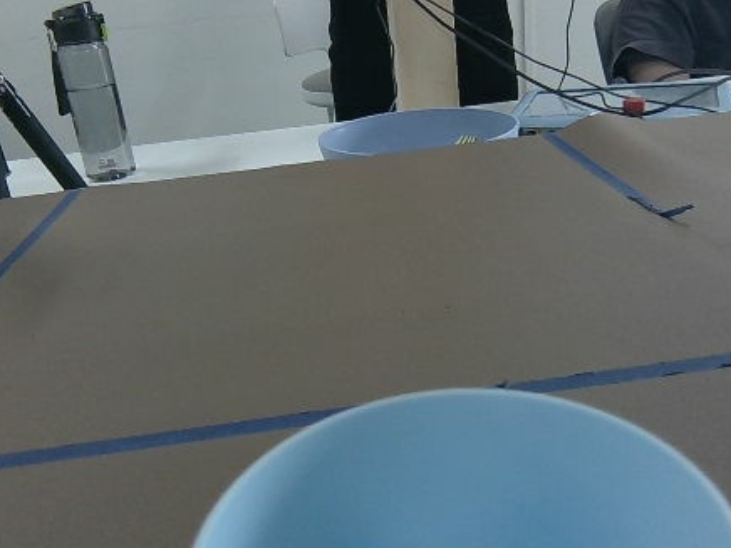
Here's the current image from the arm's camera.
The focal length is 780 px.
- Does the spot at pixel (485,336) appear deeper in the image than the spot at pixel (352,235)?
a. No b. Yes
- a
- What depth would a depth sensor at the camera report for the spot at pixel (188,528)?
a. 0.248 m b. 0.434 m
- a
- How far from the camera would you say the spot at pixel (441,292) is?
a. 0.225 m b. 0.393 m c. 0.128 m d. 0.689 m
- b
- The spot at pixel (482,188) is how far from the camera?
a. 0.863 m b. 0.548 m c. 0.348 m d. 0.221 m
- b
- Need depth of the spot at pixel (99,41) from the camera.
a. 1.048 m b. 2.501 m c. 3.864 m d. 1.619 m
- a
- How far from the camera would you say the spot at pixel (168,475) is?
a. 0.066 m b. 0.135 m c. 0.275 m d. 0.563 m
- c
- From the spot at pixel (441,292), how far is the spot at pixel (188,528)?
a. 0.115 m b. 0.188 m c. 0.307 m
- b
